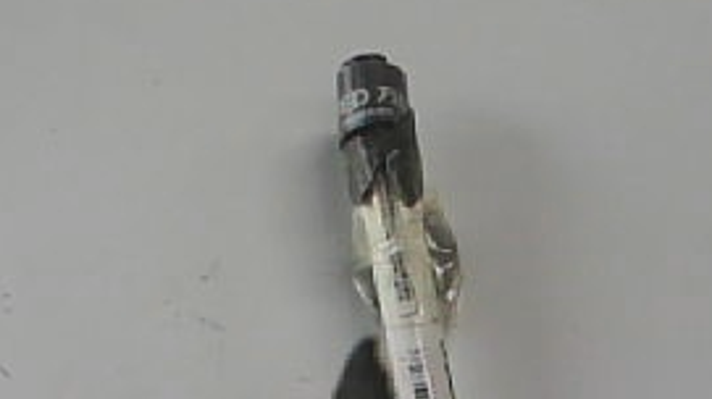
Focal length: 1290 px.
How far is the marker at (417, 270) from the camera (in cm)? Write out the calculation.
Physical size ≈ 2.9 cm
Edge pixels: (355, 278), (459, 265)
Size in pixels = √((459 − 355)² + (278 − 265)²) = 105 px
Distance = focal length × physical size / size in pixels = 1290 × 2.9 / 105 = 35.6 cm
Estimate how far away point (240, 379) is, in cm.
35.3
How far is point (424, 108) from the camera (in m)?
0.375
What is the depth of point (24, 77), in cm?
37.8
